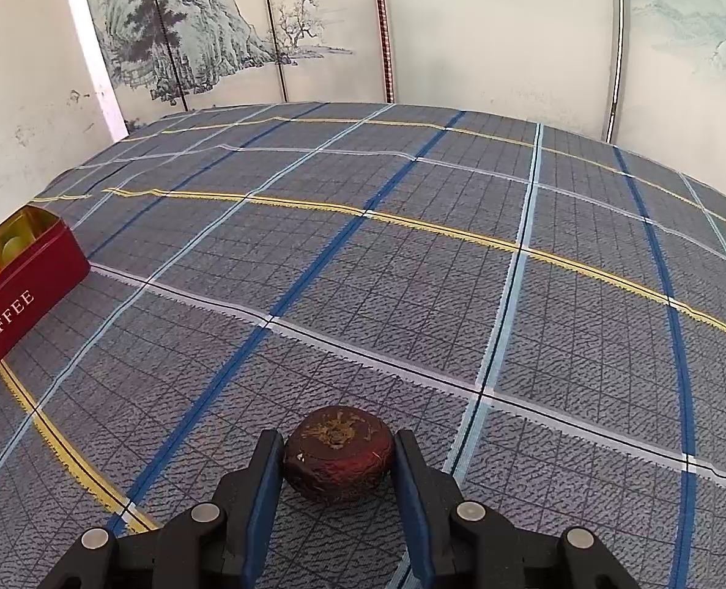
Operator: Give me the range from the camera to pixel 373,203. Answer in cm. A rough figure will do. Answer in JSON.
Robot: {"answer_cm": 26}
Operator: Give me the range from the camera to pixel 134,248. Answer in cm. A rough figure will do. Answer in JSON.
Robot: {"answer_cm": 25}
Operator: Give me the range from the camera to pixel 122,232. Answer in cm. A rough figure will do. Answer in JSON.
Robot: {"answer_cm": 28}
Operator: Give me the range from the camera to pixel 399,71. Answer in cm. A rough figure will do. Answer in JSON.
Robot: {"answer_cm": 75}
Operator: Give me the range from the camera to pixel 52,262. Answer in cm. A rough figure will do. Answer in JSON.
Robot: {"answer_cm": 21}
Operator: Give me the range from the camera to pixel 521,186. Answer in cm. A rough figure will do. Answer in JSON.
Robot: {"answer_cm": 28}
